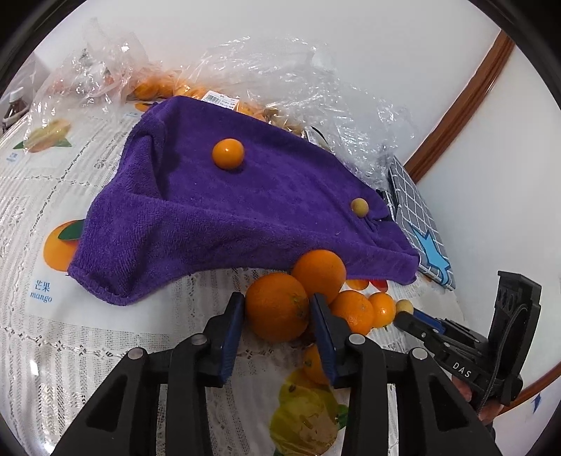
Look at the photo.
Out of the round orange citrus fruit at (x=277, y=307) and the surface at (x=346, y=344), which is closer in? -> The closer one is the surface at (x=346, y=344).
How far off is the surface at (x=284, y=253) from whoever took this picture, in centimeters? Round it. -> Estimated at 15 centimeters.
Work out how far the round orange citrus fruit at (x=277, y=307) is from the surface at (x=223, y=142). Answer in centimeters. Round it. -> Straight line: 16 centimeters.
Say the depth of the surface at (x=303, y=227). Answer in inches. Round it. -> The surface at (x=303, y=227) sits about 8 inches away.
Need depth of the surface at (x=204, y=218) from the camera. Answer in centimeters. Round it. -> Roughly 11 centimeters from the viewpoint.
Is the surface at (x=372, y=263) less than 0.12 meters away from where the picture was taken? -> no
